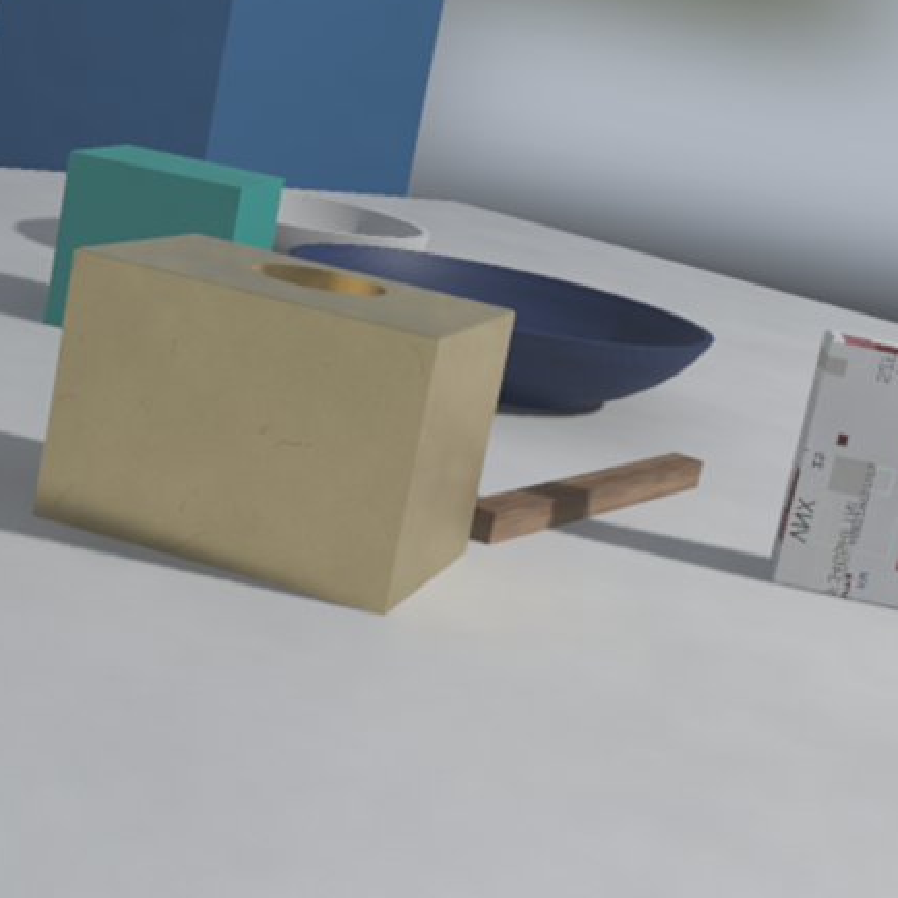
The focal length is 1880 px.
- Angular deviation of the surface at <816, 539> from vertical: 0 degrees
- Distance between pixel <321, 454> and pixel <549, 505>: 10 cm
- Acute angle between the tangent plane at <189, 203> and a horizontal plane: 90 degrees
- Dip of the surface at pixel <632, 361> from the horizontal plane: 57 degrees
